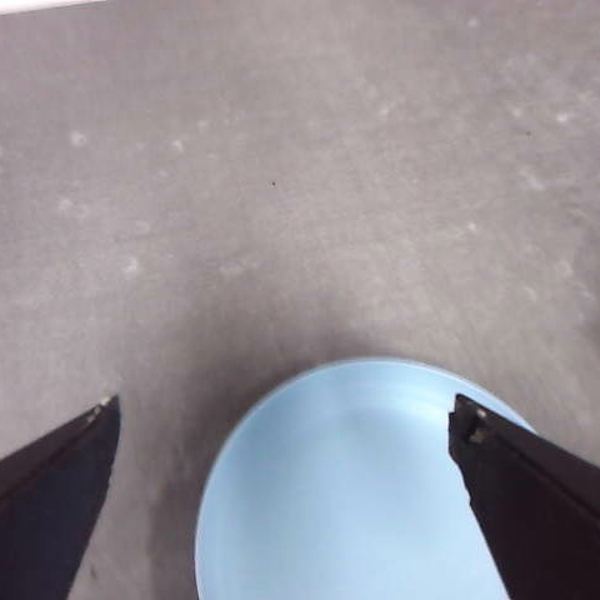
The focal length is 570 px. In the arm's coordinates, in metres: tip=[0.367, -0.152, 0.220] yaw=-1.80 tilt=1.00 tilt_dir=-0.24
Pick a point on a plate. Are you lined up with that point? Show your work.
Plate: pixel (364, 500)
Spot straight below the gripper: (278, 585)
Error right in the picture ≈ 0.048 m
Error up in the picture ≈ 0.042 m
Picture right, in the arm's axes = (cos(yaw), sin(yaw)) = (cos(-1.80), sin(-1.80)) = (-0.227, -0.974)
Picture up, in the arm's axes = (-sin(yaw), cos(yaw)) = (0.974, -0.227)
Move = error right * picture right + error up * picture up = 0.048 * (-0.227, -0.974) + 0.042 * (0.974, -0.227) = (0.030, -0.056) m
Target = tip + move = (0.367, -0.152) + (0.030, -0.056) = (0.397, -0.208) m
Distance to move = sqrt(0.030^2 + (-0.056)^2) = 0.064 m
Lined up (within 0.02 m)? 0.064 >= 0.02, so no
